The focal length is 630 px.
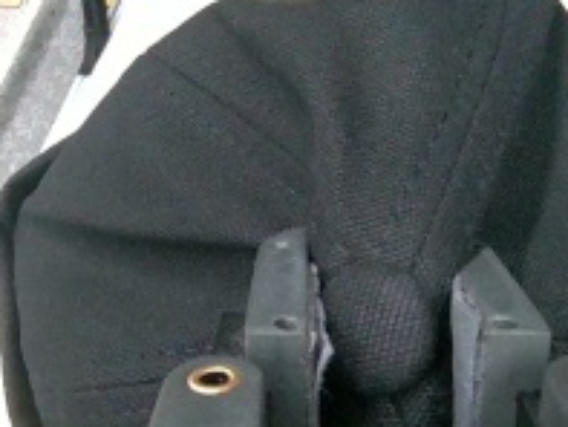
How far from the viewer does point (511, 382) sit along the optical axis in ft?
0.27

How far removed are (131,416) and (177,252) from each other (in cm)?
3.7

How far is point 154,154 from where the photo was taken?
15.7 cm

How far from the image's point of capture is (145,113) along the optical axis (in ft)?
0.54

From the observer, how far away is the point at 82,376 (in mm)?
135

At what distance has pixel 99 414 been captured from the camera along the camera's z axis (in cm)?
12.8

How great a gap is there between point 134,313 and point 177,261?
0.048 ft

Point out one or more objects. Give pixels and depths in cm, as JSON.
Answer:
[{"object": "black top button", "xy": [382, 330], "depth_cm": 9.8}, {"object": "black woven cap", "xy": [387, 186], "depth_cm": 11.4}]

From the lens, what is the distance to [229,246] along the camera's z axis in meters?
0.14

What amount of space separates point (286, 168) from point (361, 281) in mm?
43

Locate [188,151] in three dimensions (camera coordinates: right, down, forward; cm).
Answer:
(-2.3, -1.5, 15.3)

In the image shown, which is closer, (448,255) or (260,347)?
(260,347)

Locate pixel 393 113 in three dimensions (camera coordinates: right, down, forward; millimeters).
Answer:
(22, -20, 125)

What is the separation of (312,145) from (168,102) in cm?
4.8

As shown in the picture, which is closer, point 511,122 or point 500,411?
point 500,411

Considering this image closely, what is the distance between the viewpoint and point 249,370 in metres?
0.08

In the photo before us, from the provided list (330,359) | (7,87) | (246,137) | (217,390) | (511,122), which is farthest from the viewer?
(7,87)

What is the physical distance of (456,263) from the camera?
105 mm
